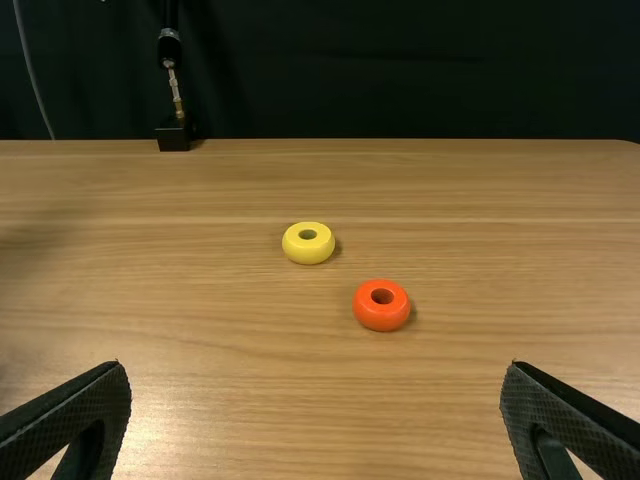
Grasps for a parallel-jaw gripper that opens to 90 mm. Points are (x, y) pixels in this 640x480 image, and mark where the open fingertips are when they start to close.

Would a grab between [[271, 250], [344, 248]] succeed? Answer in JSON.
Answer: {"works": true}

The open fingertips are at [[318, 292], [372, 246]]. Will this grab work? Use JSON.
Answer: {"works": false, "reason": "misses"}

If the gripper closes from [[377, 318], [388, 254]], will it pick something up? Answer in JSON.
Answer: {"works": false, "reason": "finger_hits_object"}

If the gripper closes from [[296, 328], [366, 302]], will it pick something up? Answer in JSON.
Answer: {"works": false, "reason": "finger_hits_object"}

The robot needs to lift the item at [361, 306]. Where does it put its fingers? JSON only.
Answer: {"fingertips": [[339, 305], [422, 318]]}

